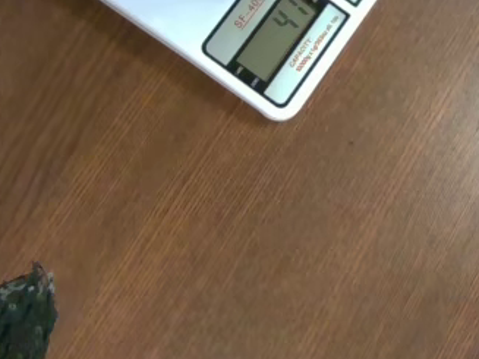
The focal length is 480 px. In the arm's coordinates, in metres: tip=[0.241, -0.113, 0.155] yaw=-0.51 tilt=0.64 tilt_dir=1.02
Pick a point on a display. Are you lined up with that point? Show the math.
Display: pixel (287, 22)
Where the gripper would land, going straight down: (272, 254)
Gap right in the image ≈ 0.006 m
Gap up in the image ≈ 0.126 m
Image right, in the arm's axes = (cos(yaw), sin(yaw)) = (cos(-0.51), sin(-0.51)) = (0.873, -0.488)
Image up, in the arm's axes = (-sin(yaw), cos(yaw)) = (0.488, 0.873)
Move = gap right · image right + gap up · image up = 0.006 · (0.873, -0.488) + 0.126 · (0.488, 0.873) = (0.067, 0.107) m
Target = tip + move = (0.241, -0.113) + (0.067, 0.107) = (0.308, -0.006) m
Length of the move = √(0.067² + 0.107²) = 0.126 m
Lined up (within 0.02 m)? 0.126 ≥ 0.02, so no
